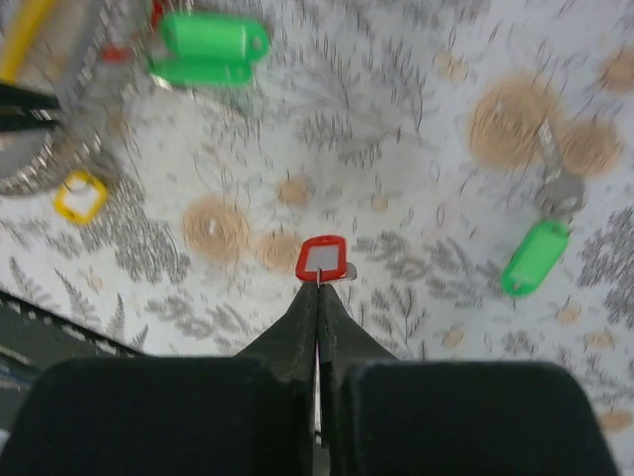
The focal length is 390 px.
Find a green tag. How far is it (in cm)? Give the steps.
Pixel: (545, 243)
Edge pixels: (511, 294), (558, 222)
Size in the image = √((558 - 511)² + (294 - 222)²) = 86 px
Actual size ≈ 4.8 cm
Depth = focal length × actual size / size in the image = 390 × 4.8 / 86 = 21.8 cm
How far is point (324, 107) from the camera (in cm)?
19.9
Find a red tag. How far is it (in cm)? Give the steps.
Pixel: (322, 253)
Edge pixels: (298, 258), (346, 258)
Size in the image = 346 - 298 = 48 px
Actual size ≈ 2.1 cm
Depth = focal length × actual size / size in the image = 390 × 2.1 / 48 = 17.1 cm
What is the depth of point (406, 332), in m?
0.244
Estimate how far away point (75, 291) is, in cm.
25.3
